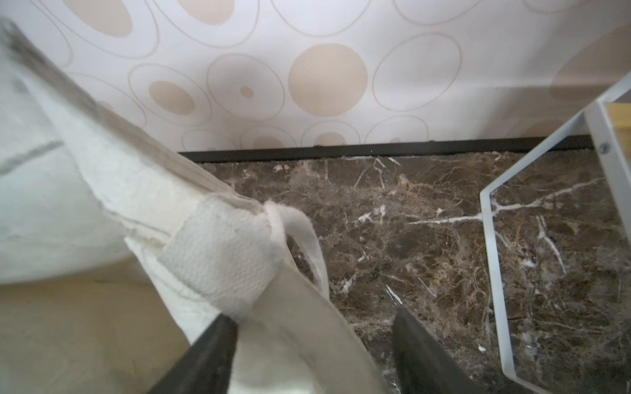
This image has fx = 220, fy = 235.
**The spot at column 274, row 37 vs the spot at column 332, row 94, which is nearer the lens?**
spot at column 274, row 37

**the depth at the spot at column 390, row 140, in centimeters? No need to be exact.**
39

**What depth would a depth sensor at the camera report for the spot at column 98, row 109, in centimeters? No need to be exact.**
8

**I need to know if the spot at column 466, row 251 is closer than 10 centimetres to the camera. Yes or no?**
no

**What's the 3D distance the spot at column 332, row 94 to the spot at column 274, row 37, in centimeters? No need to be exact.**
10

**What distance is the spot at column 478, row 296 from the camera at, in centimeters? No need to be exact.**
27

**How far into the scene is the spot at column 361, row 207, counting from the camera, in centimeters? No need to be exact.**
33

